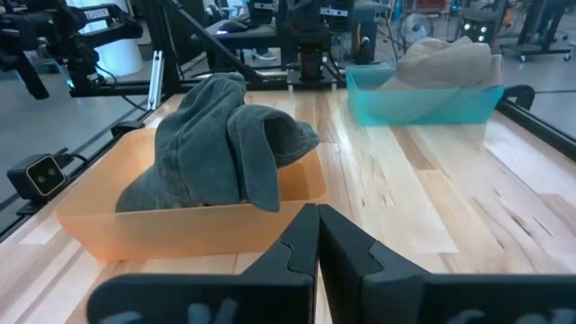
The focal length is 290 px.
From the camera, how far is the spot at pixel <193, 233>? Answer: 27.8 cm
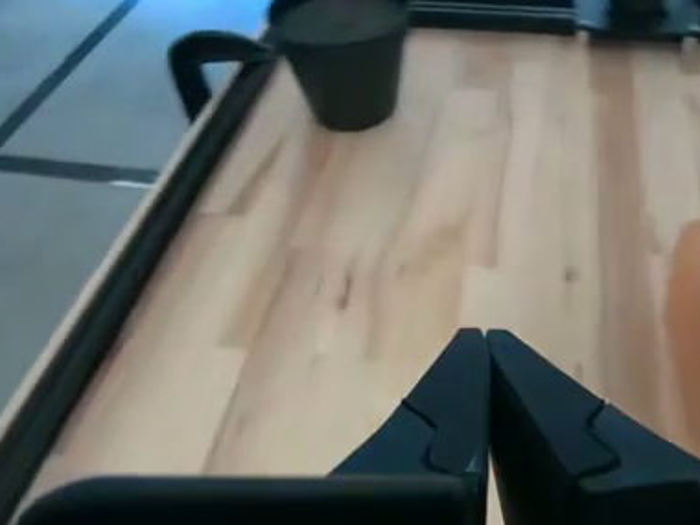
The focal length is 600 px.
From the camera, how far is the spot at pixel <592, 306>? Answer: 39.1 cm
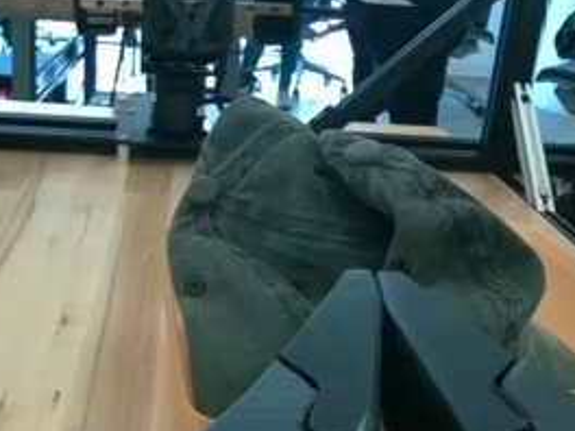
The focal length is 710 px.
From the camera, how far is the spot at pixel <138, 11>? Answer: 60.7 cm
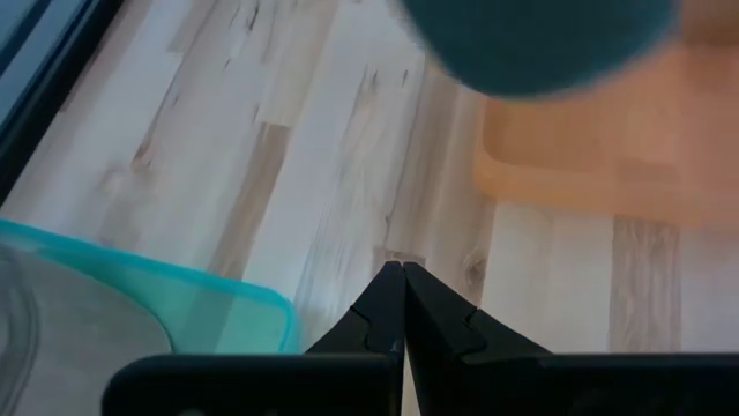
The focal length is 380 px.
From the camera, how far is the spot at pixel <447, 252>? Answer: 28.1 cm
